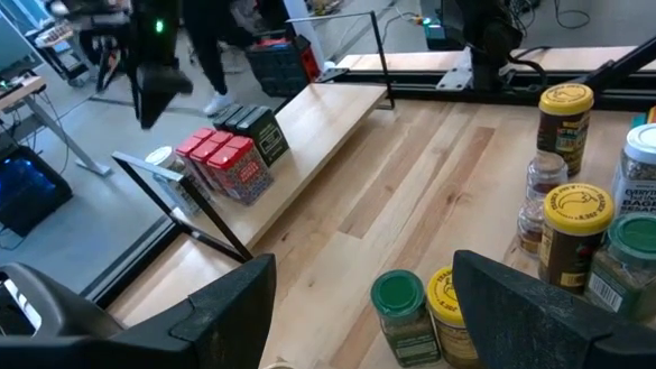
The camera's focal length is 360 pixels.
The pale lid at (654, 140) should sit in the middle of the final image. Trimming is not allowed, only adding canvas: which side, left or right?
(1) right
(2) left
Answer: (1) right
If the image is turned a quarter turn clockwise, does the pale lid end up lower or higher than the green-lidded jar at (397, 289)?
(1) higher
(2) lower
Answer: (2) lower
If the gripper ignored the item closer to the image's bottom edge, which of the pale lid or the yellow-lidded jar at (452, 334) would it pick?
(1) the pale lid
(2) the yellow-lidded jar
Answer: (1) the pale lid
